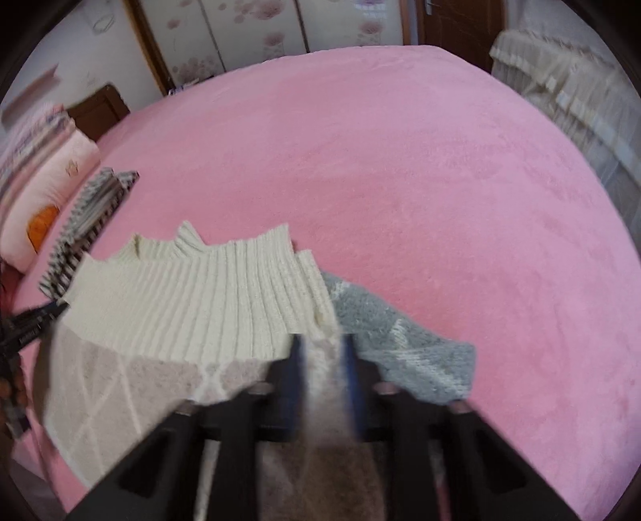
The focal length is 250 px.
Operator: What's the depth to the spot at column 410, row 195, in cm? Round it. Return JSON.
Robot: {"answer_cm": 18}
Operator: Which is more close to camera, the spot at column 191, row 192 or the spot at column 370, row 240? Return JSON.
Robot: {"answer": "spot at column 370, row 240"}
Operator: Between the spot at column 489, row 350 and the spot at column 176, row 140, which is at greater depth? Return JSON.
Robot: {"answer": "spot at column 176, row 140"}
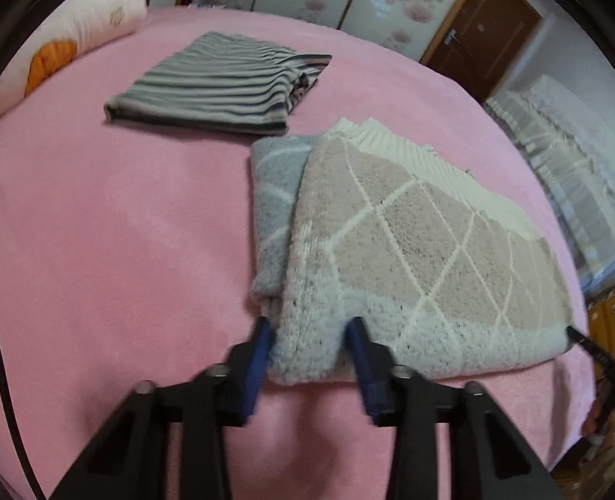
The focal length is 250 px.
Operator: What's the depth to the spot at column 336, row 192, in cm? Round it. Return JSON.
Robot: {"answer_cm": 17}
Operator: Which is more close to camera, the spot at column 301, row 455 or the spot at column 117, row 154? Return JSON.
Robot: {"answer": "spot at column 301, row 455"}
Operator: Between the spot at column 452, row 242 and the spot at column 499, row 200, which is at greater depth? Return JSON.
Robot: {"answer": "spot at column 499, row 200"}
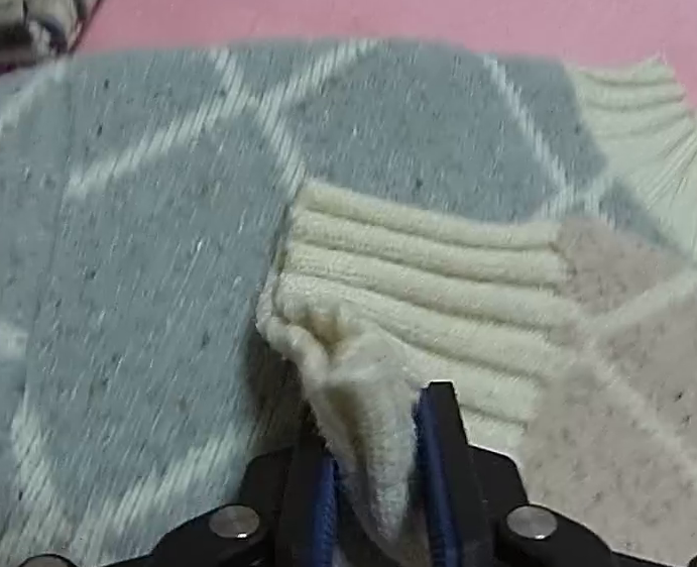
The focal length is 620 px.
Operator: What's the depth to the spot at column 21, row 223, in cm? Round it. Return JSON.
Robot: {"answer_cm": 11}
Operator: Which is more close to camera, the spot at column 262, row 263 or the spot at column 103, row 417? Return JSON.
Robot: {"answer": "spot at column 103, row 417"}
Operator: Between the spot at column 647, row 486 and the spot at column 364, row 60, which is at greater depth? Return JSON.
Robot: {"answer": "spot at column 364, row 60"}
